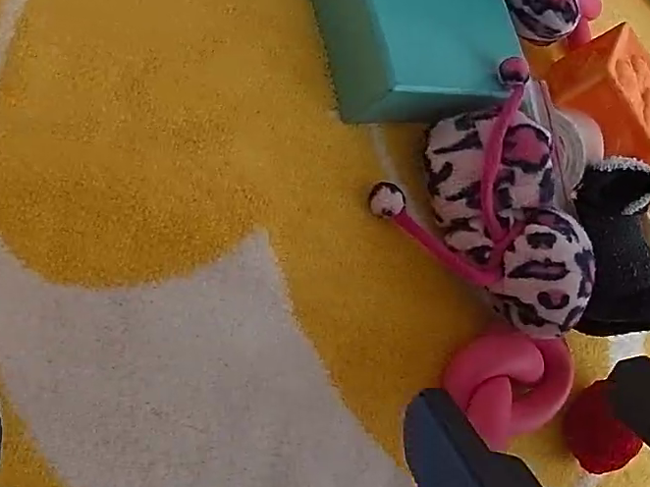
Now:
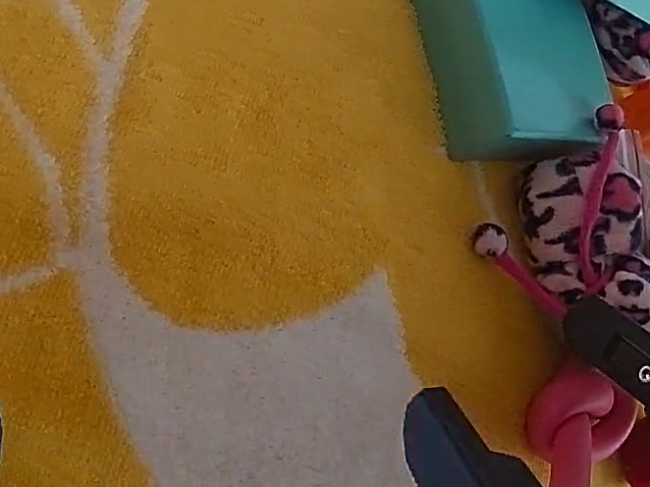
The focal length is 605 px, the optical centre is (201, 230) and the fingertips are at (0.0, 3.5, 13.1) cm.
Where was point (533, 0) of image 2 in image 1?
out of view
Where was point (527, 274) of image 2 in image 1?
[432, 234]
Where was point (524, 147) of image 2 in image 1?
[418, 104]
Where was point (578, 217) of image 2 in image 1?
[478, 170]
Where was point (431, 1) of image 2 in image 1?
out of view
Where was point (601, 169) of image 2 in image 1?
[502, 120]
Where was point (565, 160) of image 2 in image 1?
[465, 116]
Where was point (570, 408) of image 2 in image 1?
[487, 371]
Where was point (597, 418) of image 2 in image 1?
[525, 384]
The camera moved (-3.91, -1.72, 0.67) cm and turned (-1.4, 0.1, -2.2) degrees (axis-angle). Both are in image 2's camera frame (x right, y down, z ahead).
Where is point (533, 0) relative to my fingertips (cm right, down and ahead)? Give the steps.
Match in image 1: out of view, so can't triangulate
Depth: about 20.3 cm
Right of the camera: about 13.3 cm
Down from the camera: about -9.2 cm
Offset = (right, down, depth) - fingertips = (13.3, -9.2, 20.3) - (0.0, 3.5, 13.1) = (13.3, -12.7, 7.2) cm
Would the fingertips close on that exact spot? no
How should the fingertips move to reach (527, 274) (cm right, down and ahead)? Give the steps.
Match in image 1: (432, 234)
Lens distortion: too large to triangulate
Depth: about 19.9 cm
Right of the camera: about 12.0 cm
Down from the camera: about 1.6 cm
Offset = (right, down, depth) - fingertips = (12.0, 1.6, 19.9) - (0.0, 3.5, 13.1) = (12.0, -1.9, 6.8) cm
Would the fingertips close on that exact spot? no
